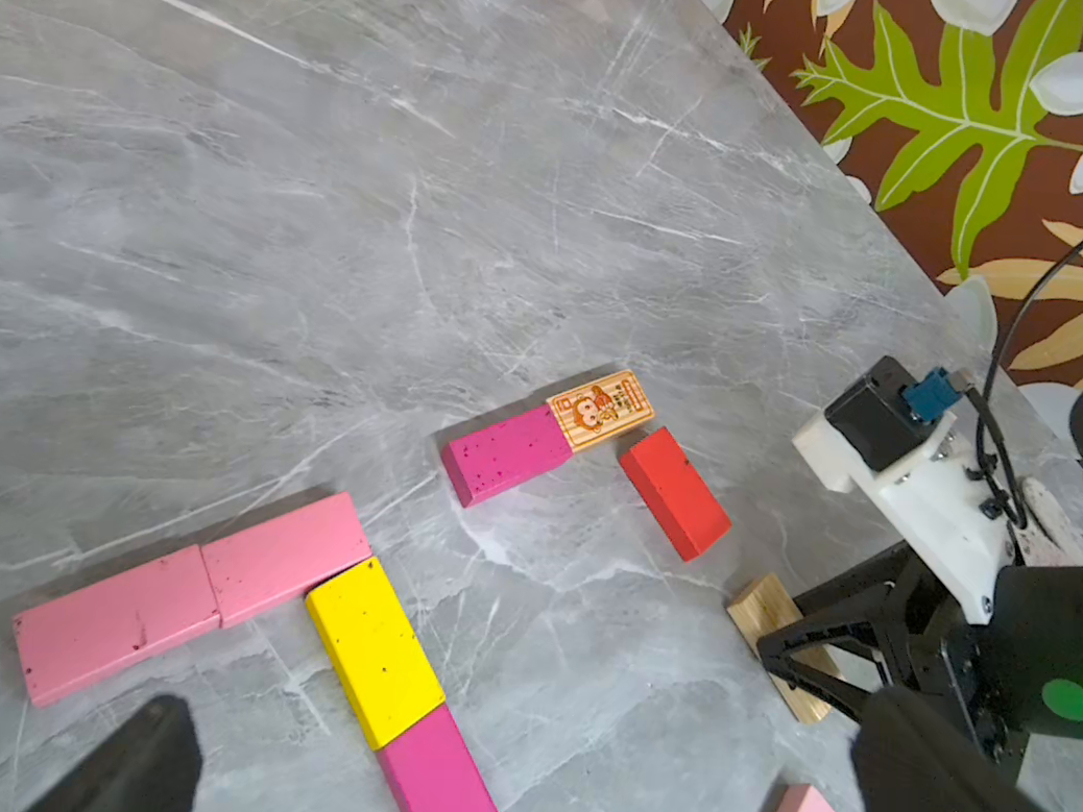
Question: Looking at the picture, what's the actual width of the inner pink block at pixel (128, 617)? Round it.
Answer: 3 cm wide.

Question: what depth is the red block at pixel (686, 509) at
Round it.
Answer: I'd estimate 36 cm.

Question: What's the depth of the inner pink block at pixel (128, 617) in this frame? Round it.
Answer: About 25 cm.

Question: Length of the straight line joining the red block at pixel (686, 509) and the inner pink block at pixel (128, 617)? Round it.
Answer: 25 cm

